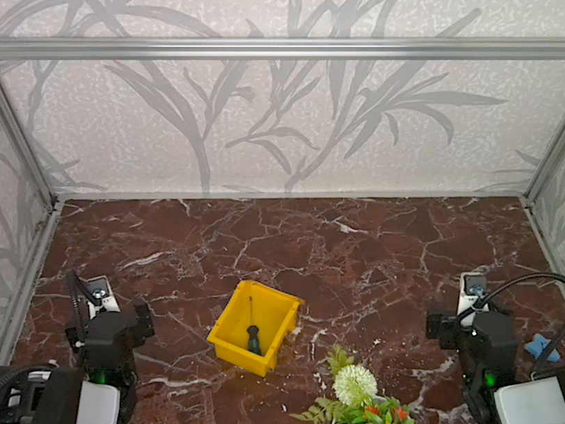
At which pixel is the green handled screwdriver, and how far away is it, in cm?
(254, 343), 96.0 cm
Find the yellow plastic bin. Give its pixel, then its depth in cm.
(246, 338), 98.2 cm
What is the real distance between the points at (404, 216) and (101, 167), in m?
0.730
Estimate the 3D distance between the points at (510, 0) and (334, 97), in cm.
36.3
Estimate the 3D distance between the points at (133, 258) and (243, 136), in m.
0.365
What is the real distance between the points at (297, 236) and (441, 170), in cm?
39.5
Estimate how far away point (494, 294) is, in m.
0.801
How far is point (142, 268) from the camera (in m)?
1.100
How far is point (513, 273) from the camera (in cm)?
109.7
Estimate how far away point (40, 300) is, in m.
1.049
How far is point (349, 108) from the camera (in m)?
1.096
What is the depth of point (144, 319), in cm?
89.0
